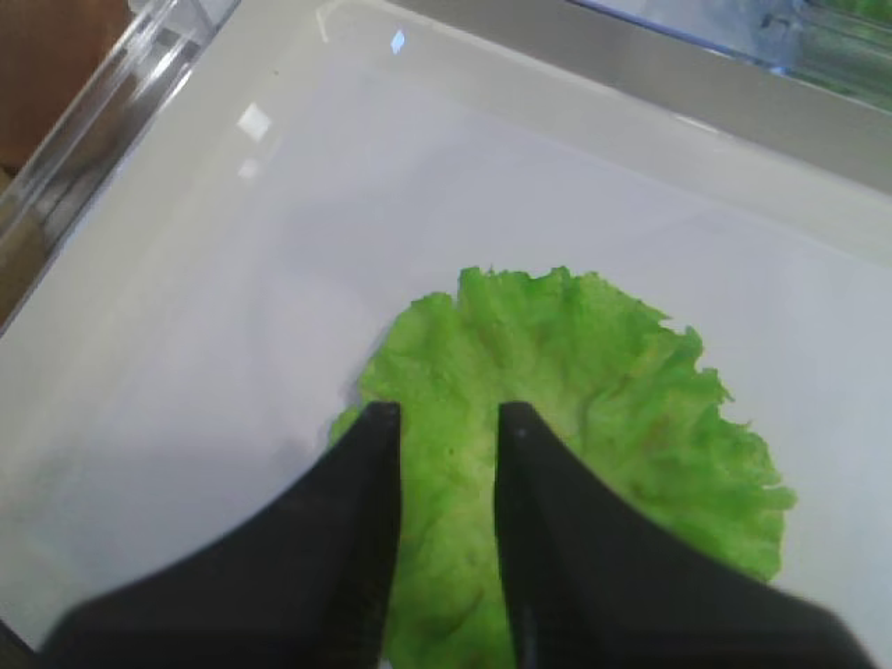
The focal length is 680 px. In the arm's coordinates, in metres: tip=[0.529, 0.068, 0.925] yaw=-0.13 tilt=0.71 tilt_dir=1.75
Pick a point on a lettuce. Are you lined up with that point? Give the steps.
Lettuce: pixel (584, 403)
Going straight down, the gripper lands at: (516, 478)
Error right in the image ≈ 0.021 m
Error up in the image ≈ 0.022 m
Image right, in the arm's axes = (cos(yaw), sin(yaw)) = (cos(-0.13), sin(-0.13)) = (0.992, -0.130)
Image up, in the arm's axes = (-sin(yaw), cos(yaw)) = (0.130, 0.992)
Move = error right * image right + error up * image up = 0.021 * (0.992, -0.130) + 0.022 * (0.130, 0.992) = (0.024, 0.019) m
Goal = tip + move = (0.529, 0.068) + (0.024, 0.019) = (0.553, 0.087) m
Length of the move = sqrt(0.024^2 + 0.019^2) = 0.031 m
Lined up (within 0.02 m)? 0.031 >= 0.02, so no
